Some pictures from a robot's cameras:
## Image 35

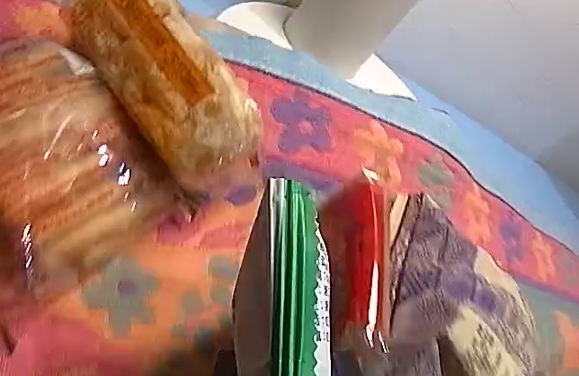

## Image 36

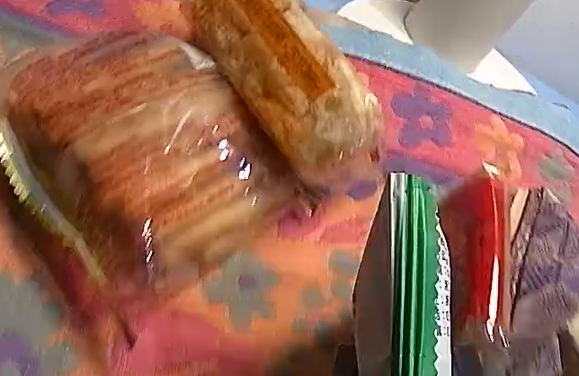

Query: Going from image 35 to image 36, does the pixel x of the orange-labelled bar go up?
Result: yes
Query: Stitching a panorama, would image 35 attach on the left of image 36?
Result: no
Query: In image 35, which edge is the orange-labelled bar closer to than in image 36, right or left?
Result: left
